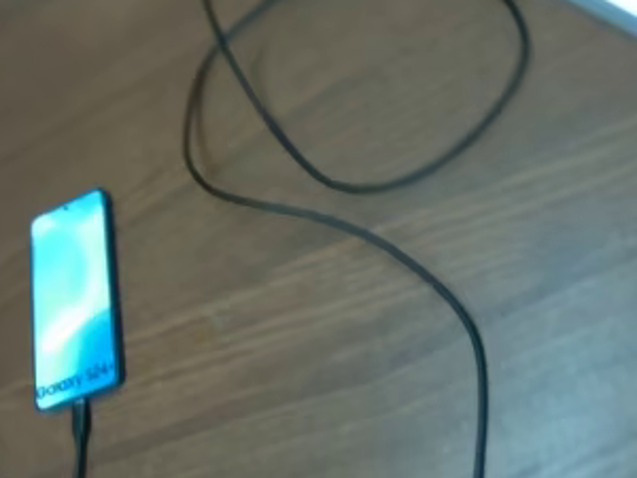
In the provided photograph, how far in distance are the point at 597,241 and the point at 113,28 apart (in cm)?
45.0

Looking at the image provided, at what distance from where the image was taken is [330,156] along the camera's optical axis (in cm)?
46.7

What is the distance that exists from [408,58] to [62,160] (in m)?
0.30

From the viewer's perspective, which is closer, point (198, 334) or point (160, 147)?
point (198, 334)

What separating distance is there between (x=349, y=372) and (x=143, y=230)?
7.99 inches

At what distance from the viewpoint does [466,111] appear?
433 millimetres

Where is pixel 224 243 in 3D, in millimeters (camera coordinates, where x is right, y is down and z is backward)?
(-65, 3, -483)

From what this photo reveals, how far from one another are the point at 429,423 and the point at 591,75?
0.740ft

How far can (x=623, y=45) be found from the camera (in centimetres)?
40.1

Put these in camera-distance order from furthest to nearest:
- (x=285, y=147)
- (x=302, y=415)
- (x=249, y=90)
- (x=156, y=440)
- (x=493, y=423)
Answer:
(x=249, y=90)
(x=285, y=147)
(x=156, y=440)
(x=302, y=415)
(x=493, y=423)

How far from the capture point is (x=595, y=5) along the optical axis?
405mm

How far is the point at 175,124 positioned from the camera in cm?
54.1

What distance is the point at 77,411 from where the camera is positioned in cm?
48.8

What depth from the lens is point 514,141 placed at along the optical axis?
412mm

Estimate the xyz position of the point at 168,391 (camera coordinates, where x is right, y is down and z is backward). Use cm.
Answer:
(-9.9, 10.2, -46.3)

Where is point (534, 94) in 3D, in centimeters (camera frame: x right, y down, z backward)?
(13.2, -8.8, -41.6)

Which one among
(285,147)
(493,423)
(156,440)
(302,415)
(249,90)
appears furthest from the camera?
(249,90)

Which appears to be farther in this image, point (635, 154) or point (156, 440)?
point (156, 440)

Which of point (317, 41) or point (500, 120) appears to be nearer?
point (500, 120)

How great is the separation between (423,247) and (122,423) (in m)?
0.24

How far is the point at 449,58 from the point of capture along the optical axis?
0.45 metres

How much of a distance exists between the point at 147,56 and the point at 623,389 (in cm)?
44.4

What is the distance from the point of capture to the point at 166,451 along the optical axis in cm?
44.8
